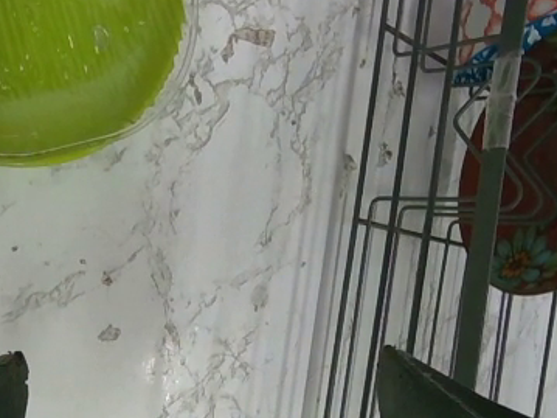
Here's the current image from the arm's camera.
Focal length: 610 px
Which side of the photo is the lime-green dish at pixel [20, 39] on, right or left?
left
Sorting the image centre and the lime-green dish at pixel [20, 39] by x ascending, which comes first, the centre or the object?
the object
